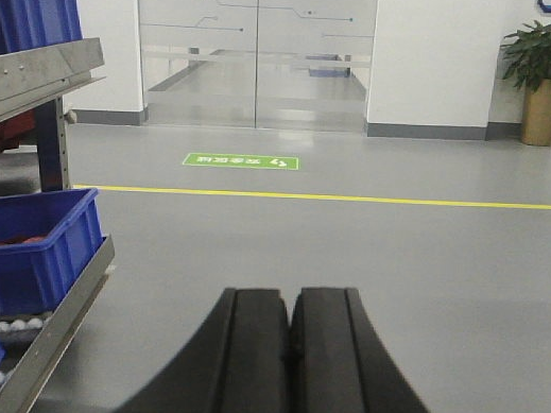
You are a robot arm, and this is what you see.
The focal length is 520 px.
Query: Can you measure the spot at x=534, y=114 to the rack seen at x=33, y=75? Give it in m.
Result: roughly 3.89 m
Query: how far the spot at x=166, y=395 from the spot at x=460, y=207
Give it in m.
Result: Estimated: 2.83 m.
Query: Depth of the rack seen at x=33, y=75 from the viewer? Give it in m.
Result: Maybe 0.97 m.
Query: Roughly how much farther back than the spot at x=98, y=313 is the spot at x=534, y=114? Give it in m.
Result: 2.21 m farther.
